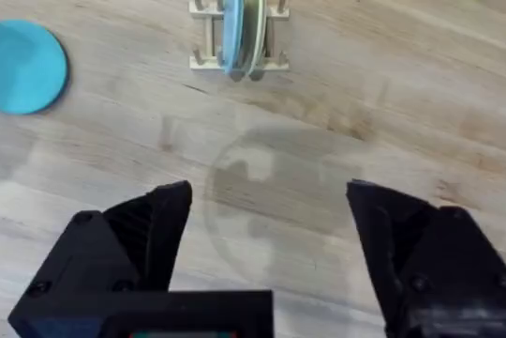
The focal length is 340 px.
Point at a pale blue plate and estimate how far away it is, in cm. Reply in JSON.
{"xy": [17, 57], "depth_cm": 42.2}
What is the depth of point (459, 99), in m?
0.475
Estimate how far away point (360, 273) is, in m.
0.470
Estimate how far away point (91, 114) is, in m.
0.436
